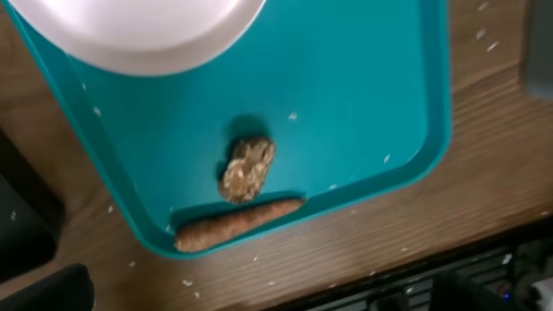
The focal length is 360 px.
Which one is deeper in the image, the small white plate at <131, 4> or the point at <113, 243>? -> point at <113, 243>
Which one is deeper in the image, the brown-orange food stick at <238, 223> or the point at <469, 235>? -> point at <469, 235>
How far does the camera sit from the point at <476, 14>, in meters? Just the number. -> 0.305
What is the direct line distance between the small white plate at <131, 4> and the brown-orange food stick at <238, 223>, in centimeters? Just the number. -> 19.4
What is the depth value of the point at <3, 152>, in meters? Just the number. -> 0.254
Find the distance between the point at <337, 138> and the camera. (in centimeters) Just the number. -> 32.5
